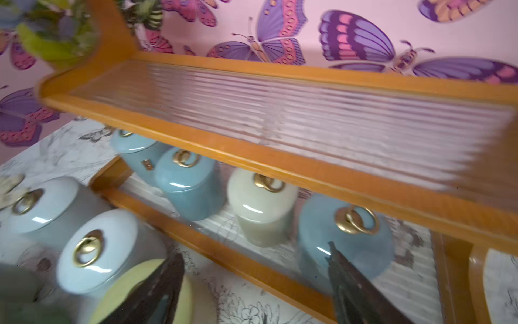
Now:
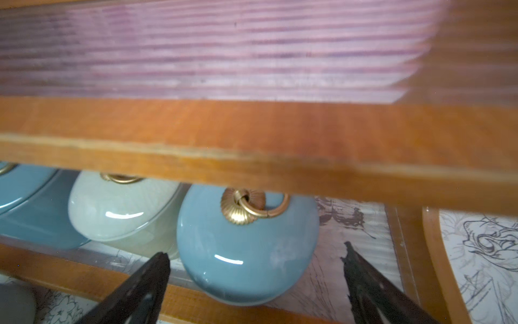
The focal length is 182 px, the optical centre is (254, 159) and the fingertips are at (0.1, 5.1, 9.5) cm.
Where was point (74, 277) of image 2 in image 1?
[197, 240]
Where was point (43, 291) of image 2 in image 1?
[169, 241]
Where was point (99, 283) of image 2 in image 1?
[214, 249]
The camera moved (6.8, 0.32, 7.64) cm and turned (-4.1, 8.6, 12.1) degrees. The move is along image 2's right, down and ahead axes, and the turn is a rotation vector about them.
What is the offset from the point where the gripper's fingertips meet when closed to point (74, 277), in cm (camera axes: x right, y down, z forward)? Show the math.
In image 1: (197, 240)
Lens distortion: small
With the camera's turn undone = (197, 240) rotated by (4.1, -8.6, -12.1) degrees = (186, 242)
Parallax in x = 186 - 74 = 112 px
Pixels from centre = 186 - 254 = -68 px
Depth = (focal length * move right - pixels from centre * move ahead) / parallax = (182 * 6.8 - (-68) * 7.64) / 112 = (1237.6 - (-519.52)) / 112 = 1757.12 / 112 = 15.7 cm
Right of the camera ~ -15.5 cm
Down from the camera ~ 9.5 cm
From the fingertips = (right, down, depth) - fingertips = (-15.5, 9.5, 15.7) - (0.1, 5.1, 9.5) = (-15.6, 4.4, 6.2) cm
Between the fingers? no
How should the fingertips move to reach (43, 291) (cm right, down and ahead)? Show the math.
In image 1: (169, 241)
Lens distortion: small
With the camera's turn undone = (169, 241) rotated by (4.1, -8.6, -12.1) degrees = (156, 251)
Parallax in x = 156 - 43 = 113 px
Pixels from centre = 156 - 254 = -98 px
Depth = (focal length * move right - pixels from centre * move ahead) / parallax = (182 * 6.8 - (-98) * 7.64) / 113 = (1237.6 - (-748.72)) / 113 = 1986.32 / 113 = 17.6 cm
Right of the camera ~ -20.5 cm
Down from the camera ~ 11.9 cm
From the fingertips = (right, down, depth) - fingertips = (-20.5, 11.9, 17.6) - (0.1, 5.1, 9.5) = (-20.6, 6.8, 8.1) cm
Between the fingers? no
